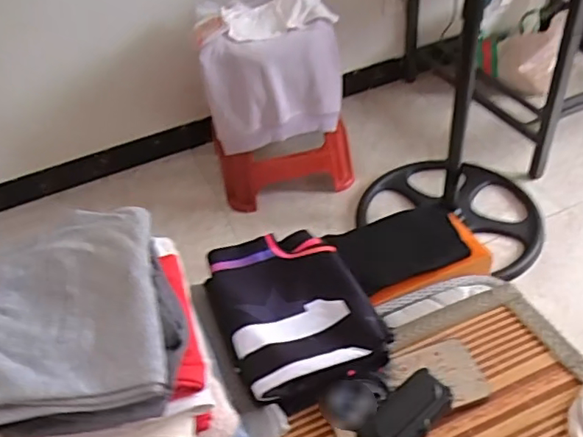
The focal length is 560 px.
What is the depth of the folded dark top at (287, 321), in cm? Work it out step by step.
Edge pixels: (228, 246), (313, 404)
True size: about 21.6 cm
Size in pixels = sqrt((313 - 228)^2 + (404 - 246)^2) = 179 px
Depth = focal length * true size / size in pixels = 560 * 21.6 / 179 = 67.6 cm
